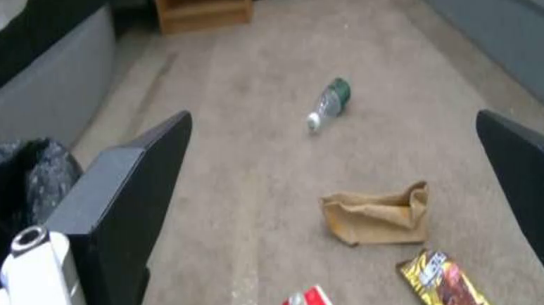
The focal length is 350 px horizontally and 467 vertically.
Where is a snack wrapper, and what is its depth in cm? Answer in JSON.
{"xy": [435, 277], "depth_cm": 50.4}
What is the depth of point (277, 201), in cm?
68.3
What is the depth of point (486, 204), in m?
0.627
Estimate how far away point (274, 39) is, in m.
1.366
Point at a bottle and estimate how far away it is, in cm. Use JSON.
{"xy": [333, 102], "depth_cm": 87.3}
